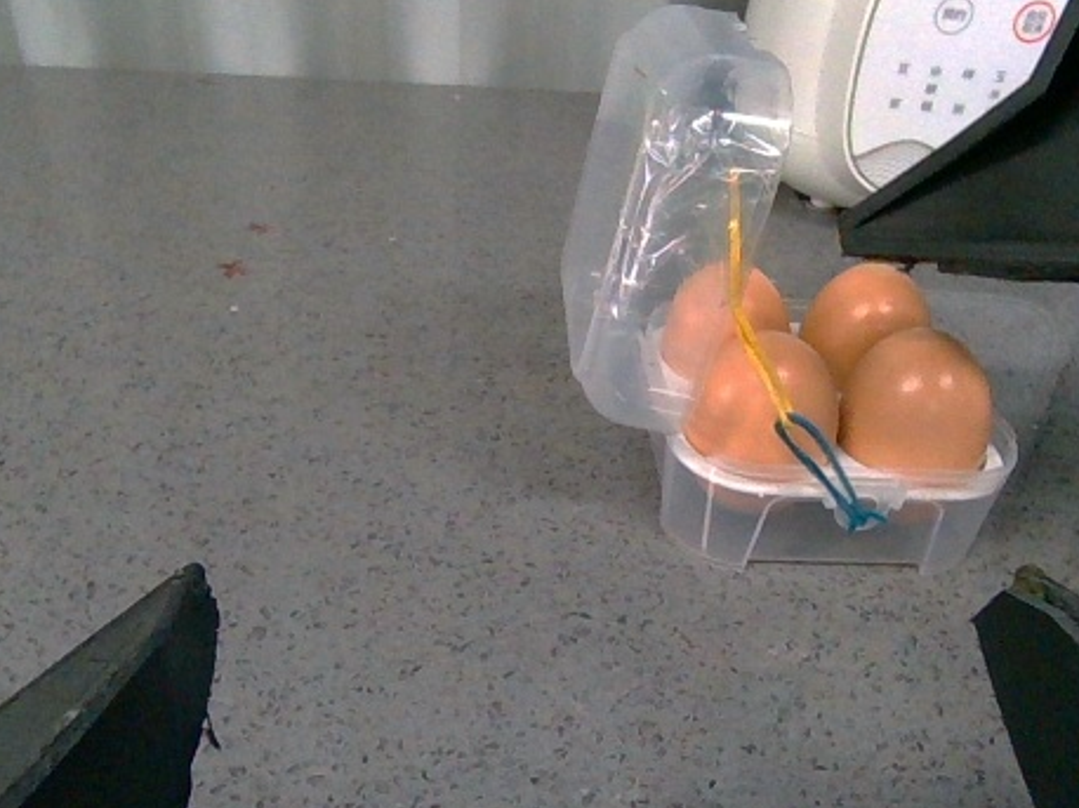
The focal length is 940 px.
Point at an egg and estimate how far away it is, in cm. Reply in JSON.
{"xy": [917, 406], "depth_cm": 25.0}
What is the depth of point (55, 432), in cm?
31.2
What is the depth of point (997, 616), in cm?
9.9
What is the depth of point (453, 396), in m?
0.342
